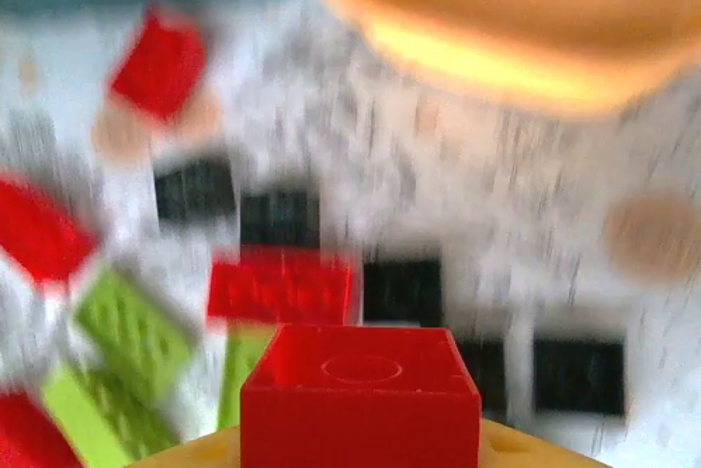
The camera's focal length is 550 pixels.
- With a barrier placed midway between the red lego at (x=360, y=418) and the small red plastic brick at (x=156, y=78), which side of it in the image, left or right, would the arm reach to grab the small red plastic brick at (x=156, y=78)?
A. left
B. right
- A.
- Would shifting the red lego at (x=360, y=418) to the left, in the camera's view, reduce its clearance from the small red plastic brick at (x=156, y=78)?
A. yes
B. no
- A.
